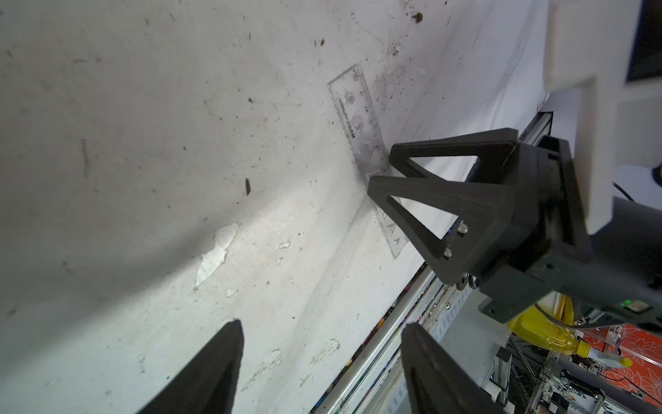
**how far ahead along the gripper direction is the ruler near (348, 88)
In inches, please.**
4.2 in.

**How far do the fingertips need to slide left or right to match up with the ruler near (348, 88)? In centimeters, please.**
Right 1.5 cm.

